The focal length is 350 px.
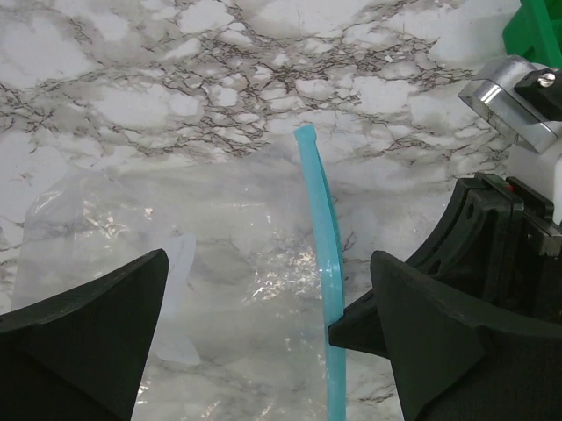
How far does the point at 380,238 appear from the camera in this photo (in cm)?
32.7

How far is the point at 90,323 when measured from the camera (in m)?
0.090

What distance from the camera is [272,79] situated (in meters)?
0.355

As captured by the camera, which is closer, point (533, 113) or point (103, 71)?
point (533, 113)

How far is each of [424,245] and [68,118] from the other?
0.366 meters

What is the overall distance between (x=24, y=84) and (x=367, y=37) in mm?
370

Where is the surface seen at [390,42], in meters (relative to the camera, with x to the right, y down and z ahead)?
(0.111, -0.180, 0.357)

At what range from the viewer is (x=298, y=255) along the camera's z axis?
0.327 metres

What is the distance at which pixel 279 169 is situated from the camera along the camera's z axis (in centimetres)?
34.1

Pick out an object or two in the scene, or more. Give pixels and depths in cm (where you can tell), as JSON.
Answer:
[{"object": "zip-top bag", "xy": [176, 264], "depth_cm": 33.0}, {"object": "zipper", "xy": [318, 211]}]

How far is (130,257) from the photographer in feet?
1.092

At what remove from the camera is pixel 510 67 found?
0.146 metres

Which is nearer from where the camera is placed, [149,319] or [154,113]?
[149,319]

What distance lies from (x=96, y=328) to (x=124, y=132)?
0.306m

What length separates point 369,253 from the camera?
0.325 meters

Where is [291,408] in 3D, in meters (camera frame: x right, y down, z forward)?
(0.006, 0.174, 0.307)

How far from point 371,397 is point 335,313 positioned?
0.485 feet

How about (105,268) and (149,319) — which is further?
(105,268)
